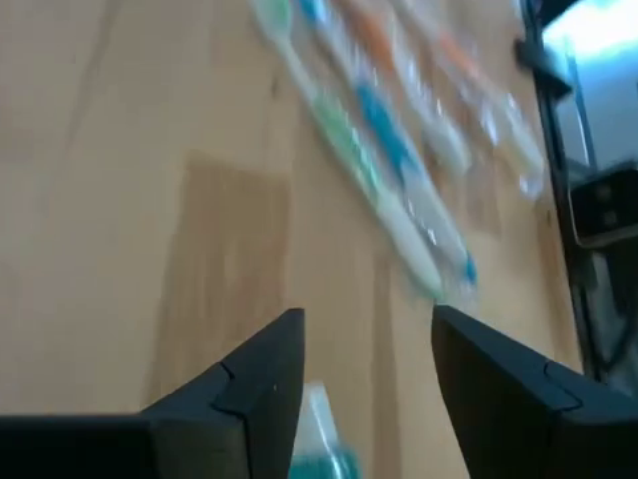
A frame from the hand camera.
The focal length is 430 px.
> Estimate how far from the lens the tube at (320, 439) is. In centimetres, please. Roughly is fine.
15 centimetres
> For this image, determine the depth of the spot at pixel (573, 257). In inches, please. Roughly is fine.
10 inches
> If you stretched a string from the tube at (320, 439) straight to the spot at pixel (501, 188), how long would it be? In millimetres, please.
189 millimetres
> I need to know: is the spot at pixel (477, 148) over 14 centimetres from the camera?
Yes
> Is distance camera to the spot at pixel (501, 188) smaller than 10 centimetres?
No
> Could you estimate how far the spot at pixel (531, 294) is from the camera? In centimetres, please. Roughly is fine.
24 centimetres
